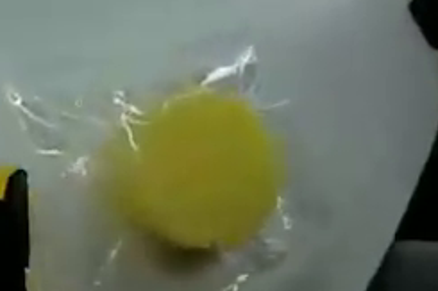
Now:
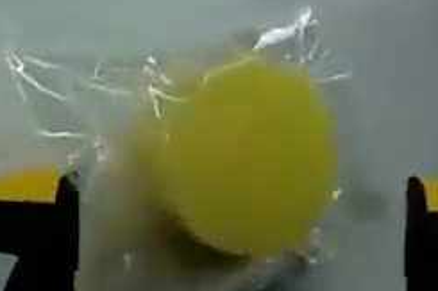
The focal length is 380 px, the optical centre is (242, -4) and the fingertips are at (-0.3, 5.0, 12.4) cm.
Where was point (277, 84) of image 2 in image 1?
[224, 112]
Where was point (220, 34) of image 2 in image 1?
[176, 71]
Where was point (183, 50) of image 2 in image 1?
[146, 84]
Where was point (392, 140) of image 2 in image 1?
[337, 158]
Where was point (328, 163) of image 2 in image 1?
[271, 177]
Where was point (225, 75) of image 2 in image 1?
[181, 105]
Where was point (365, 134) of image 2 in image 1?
[310, 154]
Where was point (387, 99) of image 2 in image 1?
[328, 123]
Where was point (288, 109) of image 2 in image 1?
[232, 129]
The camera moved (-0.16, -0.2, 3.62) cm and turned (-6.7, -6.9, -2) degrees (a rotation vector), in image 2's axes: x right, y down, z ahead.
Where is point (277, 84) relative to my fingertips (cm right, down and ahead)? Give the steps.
Same point in image 1: (224, 112)
Lens distortion: too large to triangulate
Estimated depth ≈ 13.6 cm
Right of the camera = (x − centre x) × depth / focal length = (277 − 242) × 13.6 / 380 = 1.3 cm
Down from the camera = (y − centre y) × depth / focal length = (84 − (-4)) × 13.6 / 380 = 3.1 cm
From the fingertips = (right, down, depth) − fingertips = (1.3, 3.1, 13.6) − (-0.3, 5.0, 12.4) = (1.6, -1.9, 1.2) cm
Between the fingers? no
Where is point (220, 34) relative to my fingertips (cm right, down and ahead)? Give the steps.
Same point in image 1: (176, 71)
Lens distortion: too large to triangulate
Estimated depth ≈ 18.6 cm
Right of the camera = (x − centre x) × depth / focal length = (220 − 242) × 18.6 / 380 = -1.1 cm
Down from the camera = (y − centre y) × depth / focal length = (34 − (-4)) × 18.6 / 380 = 1.9 cm
From the fingertips = (right, down, depth) − fingertips = (-1.1, 1.9, 18.6) − (-0.3, 5.0, 12.4) = (-0.8, -3.1, 6.2) cm
Between the fingers? no
